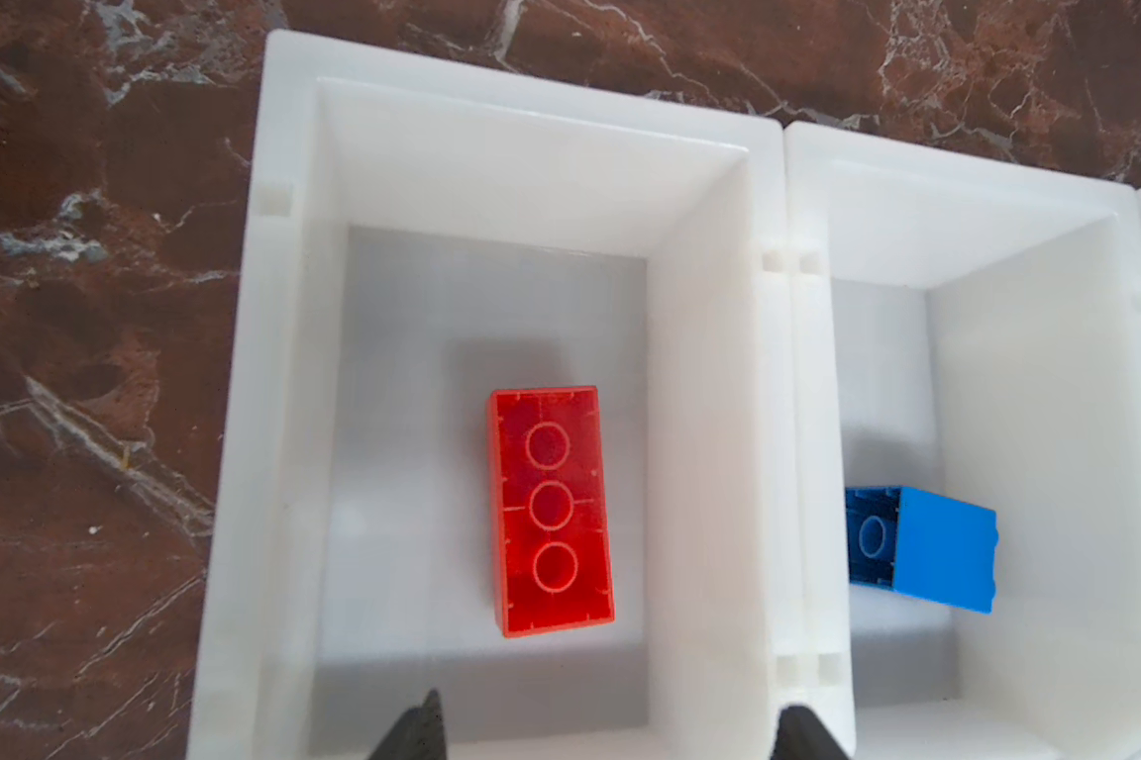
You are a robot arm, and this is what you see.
### Someone told to hand over the right one of the oblong red plastic lego brick at [543, 424] and the blue lego at [925, 538], as seen in this photo, gives the oblong red plastic lego brick at [543, 424]. Was that wrong?
yes

### If the oblong red plastic lego brick at [543, 424] should be pushed away from the blue lego at [925, 538], do the fingers go on its right or left side in the camera image?
right

